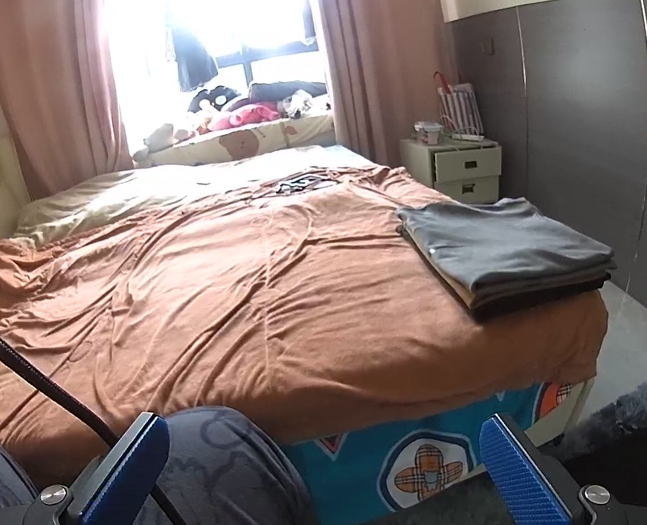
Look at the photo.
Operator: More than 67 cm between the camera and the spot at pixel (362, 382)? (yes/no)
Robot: No
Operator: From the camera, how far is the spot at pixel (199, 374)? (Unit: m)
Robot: 0.433 m
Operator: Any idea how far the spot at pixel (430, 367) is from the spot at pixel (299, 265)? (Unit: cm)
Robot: 30.1 cm
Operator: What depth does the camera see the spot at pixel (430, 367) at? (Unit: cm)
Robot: 43.1 cm
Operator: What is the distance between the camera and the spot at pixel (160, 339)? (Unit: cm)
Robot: 51.2 cm
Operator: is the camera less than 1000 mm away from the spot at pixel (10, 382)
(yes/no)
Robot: Yes
